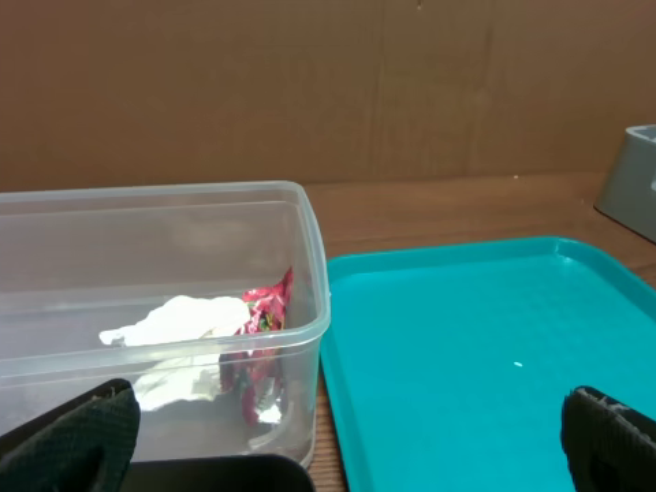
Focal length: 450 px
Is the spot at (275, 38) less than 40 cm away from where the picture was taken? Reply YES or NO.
NO.

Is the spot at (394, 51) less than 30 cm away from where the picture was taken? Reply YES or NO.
NO.

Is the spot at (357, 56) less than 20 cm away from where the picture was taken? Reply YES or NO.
NO.

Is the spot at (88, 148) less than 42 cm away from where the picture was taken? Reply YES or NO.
NO.

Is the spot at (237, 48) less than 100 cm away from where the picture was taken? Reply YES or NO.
YES.

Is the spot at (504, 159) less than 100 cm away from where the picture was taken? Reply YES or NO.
YES.

